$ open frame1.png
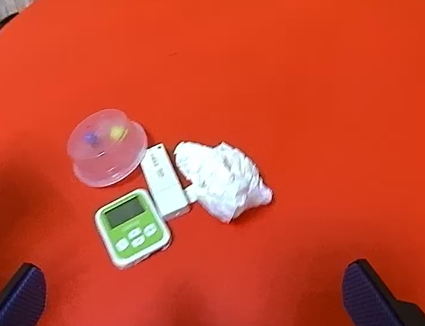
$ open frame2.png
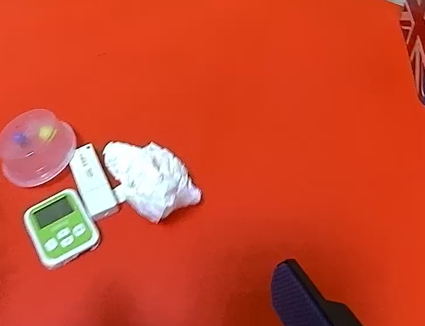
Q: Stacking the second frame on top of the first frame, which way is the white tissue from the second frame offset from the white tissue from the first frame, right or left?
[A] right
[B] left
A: [B]
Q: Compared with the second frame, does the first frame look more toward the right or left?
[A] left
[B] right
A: [A]
